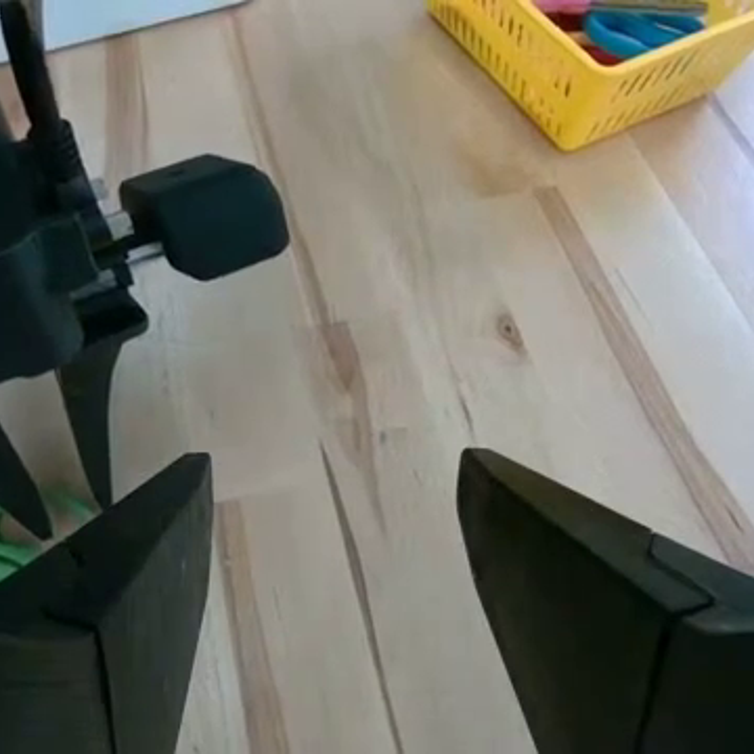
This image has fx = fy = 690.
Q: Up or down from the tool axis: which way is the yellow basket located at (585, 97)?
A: up
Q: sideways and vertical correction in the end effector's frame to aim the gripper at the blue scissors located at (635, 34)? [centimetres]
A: right by 16.1 centimetres, then up by 9.4 centimetres
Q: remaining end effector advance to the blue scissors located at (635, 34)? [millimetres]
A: ~273 millimetres
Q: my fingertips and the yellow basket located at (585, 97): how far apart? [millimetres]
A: ~250 millimetres
